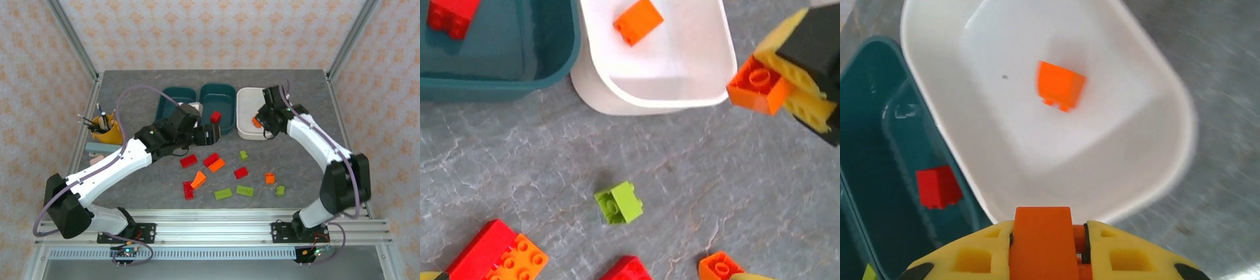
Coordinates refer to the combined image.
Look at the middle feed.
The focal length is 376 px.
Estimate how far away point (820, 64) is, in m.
0.202
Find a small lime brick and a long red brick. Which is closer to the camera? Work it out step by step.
Small lime brick: pixel (619, 203), depth ≈ 31.0 cm
Long red brick: pixel (480, 252), depth ≈ 25.5 cm
Depths: 25.5 < 31.0
Closer: long red brick
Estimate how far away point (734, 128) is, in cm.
43.8
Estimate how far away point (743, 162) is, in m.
0.432
